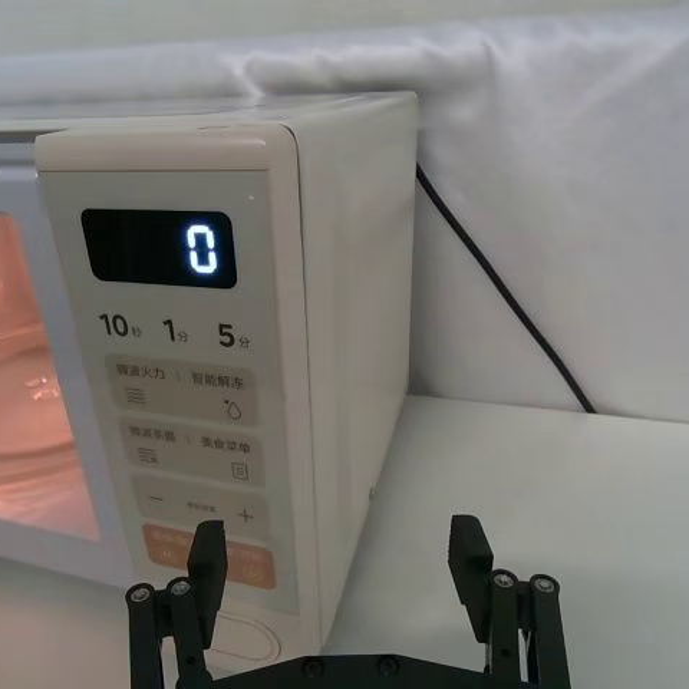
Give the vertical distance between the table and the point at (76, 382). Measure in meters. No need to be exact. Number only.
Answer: 0.17
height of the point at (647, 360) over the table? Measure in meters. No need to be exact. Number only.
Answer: 0.05
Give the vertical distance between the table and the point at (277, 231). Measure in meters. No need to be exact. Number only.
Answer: 0.22
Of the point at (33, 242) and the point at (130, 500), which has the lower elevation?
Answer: point at (130, 500)
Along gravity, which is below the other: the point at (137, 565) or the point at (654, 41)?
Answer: point at (137, 565)
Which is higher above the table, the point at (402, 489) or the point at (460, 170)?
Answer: point at (460, 170)
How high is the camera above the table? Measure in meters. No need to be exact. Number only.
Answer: 0.27
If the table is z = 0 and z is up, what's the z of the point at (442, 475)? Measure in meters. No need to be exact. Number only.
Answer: 0.00
